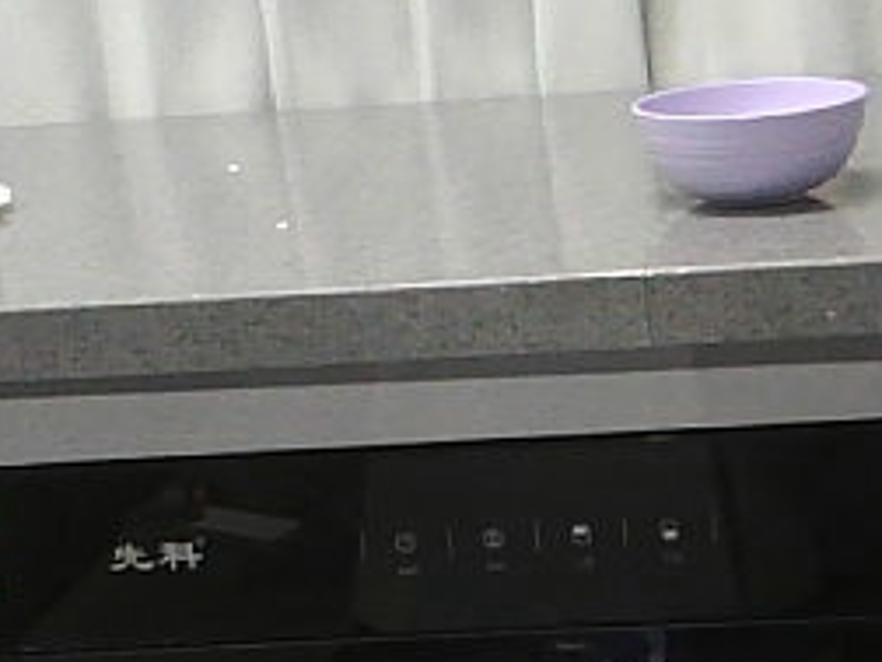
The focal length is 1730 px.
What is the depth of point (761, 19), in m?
1.440
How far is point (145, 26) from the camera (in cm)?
147.2
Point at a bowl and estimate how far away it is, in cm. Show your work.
Position in the image: (740, 138)
Edges: (645, 141), (855, 141)
Size in pixels = 855 - 645 = 210 px
True size ≈ 11.4 cm
Distance = focal length * true size / size in pixels = 1730 * 11.4 / 210 = 93.9 cm
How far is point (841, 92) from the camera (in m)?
0.997
